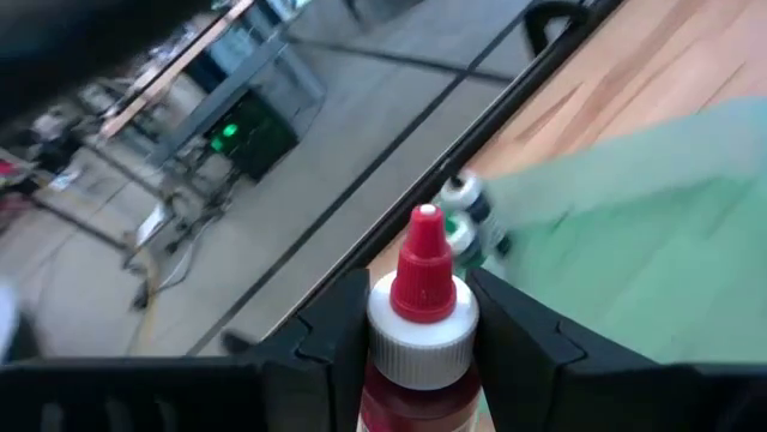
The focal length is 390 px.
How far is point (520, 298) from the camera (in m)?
0.083
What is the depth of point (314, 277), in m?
1.845
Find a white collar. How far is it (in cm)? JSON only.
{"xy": [418, 342], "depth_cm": 8.3}
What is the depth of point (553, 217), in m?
0.364
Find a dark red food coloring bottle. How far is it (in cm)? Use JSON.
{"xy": [418, 315], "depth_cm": 8.6}
